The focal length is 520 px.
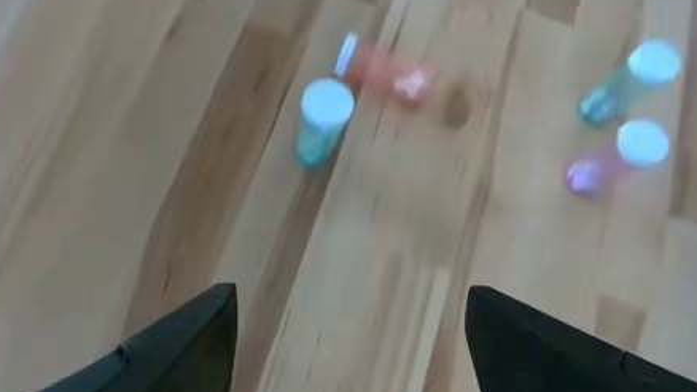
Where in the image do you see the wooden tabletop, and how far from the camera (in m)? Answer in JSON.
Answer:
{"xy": [42, 137], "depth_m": 0.293}

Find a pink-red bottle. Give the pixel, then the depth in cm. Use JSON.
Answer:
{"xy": [390, 74], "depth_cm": 35.0}

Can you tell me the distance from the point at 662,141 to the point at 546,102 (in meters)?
0.087

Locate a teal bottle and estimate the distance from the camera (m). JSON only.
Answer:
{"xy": [320, 118], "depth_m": 0.262}

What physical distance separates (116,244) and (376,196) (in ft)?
0.507

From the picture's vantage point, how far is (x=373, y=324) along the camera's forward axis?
0.965 feet

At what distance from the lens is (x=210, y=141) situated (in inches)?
12.28

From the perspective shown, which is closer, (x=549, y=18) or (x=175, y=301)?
(x=175, y=301)

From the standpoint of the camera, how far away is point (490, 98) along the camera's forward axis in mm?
359

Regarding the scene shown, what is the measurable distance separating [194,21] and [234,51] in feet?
0.111

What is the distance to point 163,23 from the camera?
33.2 centimetres

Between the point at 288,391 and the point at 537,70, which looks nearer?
the point at 288,391

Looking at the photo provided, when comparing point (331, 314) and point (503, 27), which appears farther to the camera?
point (503, 27)

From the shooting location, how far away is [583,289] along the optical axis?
12.80 inches

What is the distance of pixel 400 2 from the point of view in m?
0.371

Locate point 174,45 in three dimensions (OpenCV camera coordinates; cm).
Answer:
(-11.2, -9.6, 32.9)

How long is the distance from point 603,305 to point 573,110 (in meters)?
0.133

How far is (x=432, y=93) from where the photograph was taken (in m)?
0.351

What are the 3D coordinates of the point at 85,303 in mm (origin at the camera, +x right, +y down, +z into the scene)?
(-143, 58, 268)

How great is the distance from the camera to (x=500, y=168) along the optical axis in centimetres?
34.2
